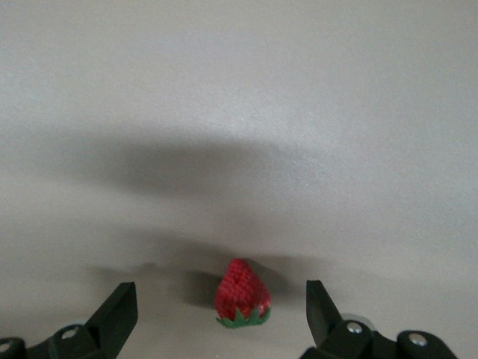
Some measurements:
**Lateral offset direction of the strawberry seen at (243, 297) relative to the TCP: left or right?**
right

